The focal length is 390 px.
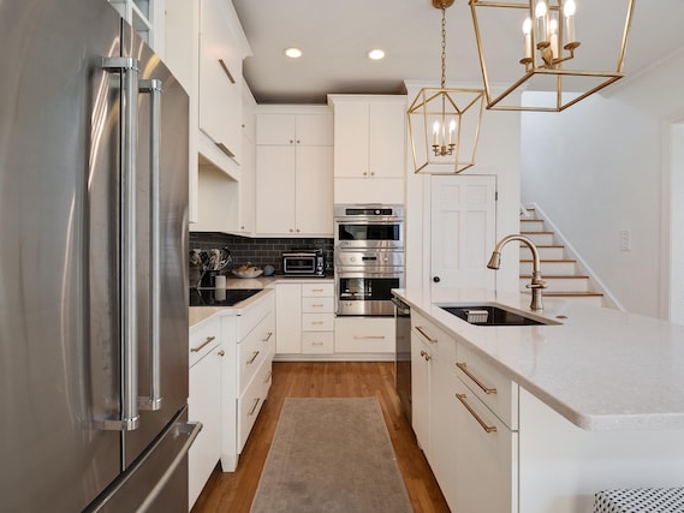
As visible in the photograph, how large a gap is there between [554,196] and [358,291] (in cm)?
308

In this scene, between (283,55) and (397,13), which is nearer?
(397,13)

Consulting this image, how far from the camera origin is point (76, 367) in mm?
654

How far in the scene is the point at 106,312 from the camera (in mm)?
726

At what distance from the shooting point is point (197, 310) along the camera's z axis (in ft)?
5.89

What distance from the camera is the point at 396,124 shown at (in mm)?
3872

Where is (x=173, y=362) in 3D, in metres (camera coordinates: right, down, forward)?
(-0.47, 0.30, 1.09)

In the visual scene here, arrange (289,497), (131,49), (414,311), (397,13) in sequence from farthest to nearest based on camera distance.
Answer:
(397,13) > (414,311) > (289,497) > (131,49)

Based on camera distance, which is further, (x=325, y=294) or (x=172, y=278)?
(x=325, y=294)

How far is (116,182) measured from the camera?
0.74 metres

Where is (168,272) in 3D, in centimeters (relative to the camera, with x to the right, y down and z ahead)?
(-47, 4, 105)

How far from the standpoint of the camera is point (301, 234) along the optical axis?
410 centimetres

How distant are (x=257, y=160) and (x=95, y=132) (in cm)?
347

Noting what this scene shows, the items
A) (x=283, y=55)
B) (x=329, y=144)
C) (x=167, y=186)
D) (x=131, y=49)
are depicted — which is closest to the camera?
(x=131, y=49)

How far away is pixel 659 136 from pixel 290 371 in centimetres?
390

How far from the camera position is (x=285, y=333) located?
12.6ft

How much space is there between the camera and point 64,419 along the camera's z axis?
63 centimetres

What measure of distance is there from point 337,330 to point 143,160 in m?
3.19

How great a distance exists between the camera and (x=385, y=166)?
388 cm

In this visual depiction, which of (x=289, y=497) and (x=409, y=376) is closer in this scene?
(x=289, y=497)

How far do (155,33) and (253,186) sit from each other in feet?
7.60

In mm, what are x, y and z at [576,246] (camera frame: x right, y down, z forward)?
(2776, -114, 4585)

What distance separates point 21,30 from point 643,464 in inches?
60.9
